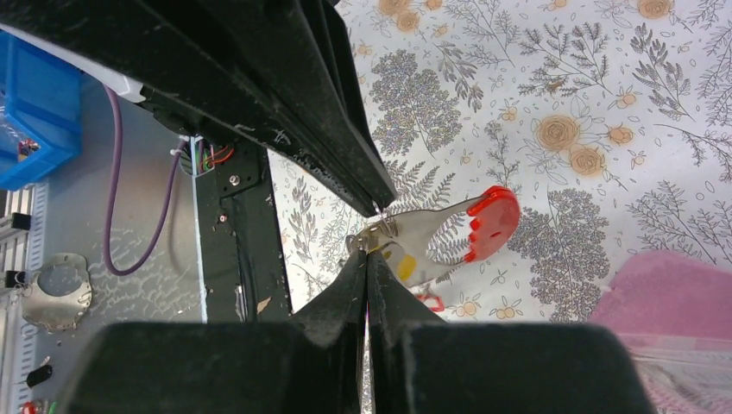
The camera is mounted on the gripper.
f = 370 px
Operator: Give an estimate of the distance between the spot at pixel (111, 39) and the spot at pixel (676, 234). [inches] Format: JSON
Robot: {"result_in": 16.1}
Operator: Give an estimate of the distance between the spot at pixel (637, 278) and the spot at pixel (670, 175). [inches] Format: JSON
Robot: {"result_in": 4.0}
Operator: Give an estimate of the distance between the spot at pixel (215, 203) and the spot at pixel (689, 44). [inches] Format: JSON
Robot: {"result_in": 22.3}
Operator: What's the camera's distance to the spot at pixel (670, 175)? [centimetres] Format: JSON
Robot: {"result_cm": 33.4}
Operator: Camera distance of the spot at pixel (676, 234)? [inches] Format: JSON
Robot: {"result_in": 12.7}
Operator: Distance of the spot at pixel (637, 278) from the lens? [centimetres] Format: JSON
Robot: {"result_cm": 31.7}
